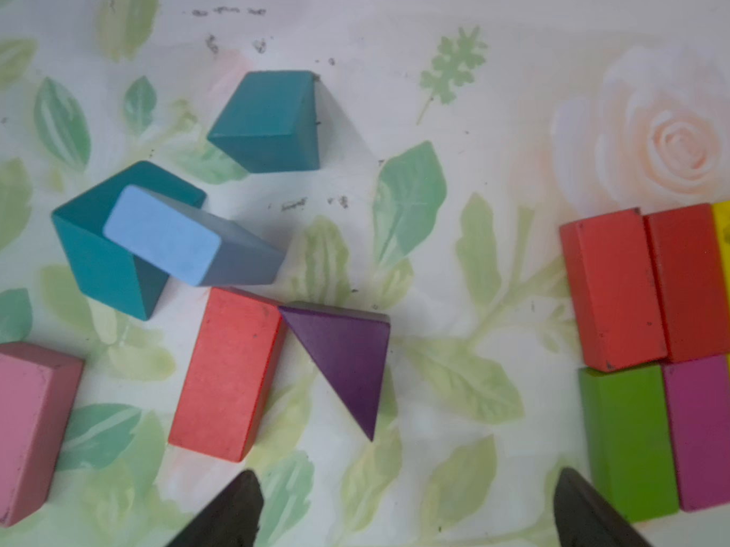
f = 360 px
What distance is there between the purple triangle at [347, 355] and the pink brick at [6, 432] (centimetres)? 13.4 cm
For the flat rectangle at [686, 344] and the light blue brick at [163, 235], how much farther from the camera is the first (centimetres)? 3.2 cm
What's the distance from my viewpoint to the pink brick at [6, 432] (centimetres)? 15.2 cm
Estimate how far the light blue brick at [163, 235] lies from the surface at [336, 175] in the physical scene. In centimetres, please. 7.7 cm
